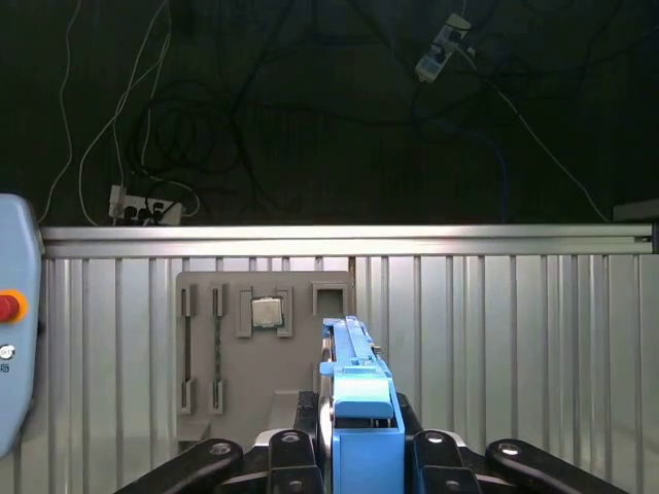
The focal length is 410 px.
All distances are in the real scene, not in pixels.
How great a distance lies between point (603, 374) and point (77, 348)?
64.5cm

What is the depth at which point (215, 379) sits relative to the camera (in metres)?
0.465

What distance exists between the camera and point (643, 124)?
4.498 ft

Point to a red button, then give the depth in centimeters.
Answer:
[8, 307], 42.7 centimeters

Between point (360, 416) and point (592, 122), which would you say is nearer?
point (360, 416)

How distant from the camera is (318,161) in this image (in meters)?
1.328

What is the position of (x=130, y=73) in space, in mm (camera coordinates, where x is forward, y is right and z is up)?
(1321, -653, 587)

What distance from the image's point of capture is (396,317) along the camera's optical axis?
1.625 feet

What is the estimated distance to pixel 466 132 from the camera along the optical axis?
134.7 cm

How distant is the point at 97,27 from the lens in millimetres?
1322

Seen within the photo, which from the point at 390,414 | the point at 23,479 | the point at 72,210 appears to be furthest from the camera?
the point at 72,210

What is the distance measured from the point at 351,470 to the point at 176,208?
51.32 inches

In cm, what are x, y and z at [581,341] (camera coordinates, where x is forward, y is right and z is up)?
(50.4, 31.5, -11.1)

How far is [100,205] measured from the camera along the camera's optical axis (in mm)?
1307

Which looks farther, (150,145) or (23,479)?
(150,145)

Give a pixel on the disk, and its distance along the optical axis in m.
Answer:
(355, 360), 0.155 m

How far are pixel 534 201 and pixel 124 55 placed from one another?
144.4cm

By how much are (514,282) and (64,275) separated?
544 mm

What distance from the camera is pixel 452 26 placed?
4.376ft

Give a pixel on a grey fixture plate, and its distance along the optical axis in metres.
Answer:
(258, 351), 0.478 metres
